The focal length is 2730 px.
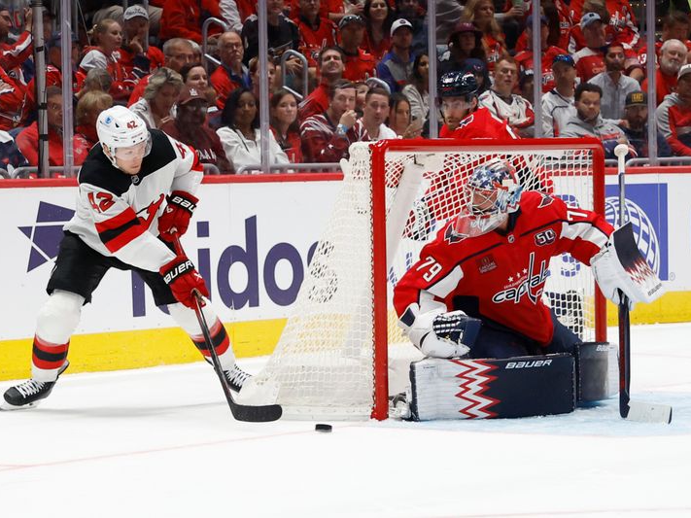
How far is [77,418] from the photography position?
34.2ft

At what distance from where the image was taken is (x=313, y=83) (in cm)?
1496

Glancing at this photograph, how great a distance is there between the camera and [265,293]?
1406 centimetres

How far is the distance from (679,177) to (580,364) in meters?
6.57

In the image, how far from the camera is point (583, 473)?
24.8ft

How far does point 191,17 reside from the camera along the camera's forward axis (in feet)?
49.1

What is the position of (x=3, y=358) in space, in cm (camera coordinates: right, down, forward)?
(-155, 45, 1239)

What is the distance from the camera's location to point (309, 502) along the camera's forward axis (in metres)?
6.98

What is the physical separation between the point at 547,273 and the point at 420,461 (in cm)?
220

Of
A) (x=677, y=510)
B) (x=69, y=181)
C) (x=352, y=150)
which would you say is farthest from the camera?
(x=69, y=181)

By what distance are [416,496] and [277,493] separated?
1.34ft

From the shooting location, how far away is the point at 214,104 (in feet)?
46.1

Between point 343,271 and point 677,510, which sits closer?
point 677,510

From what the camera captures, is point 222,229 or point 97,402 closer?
point 97,402

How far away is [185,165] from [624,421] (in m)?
2.37

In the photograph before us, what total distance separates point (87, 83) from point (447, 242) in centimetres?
385

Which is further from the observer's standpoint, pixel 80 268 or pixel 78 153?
pixel 78 153

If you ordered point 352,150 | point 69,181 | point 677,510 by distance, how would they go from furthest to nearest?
point 69,181, point 352,150, point 677,510

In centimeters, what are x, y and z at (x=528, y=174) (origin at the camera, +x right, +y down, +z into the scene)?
(75, -35, 1130)

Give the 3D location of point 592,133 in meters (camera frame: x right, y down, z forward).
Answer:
(1.49, -0.76, 16.53)

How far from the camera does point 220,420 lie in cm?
1009

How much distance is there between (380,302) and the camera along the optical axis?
9.56m

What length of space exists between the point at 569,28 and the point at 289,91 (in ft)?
10.6
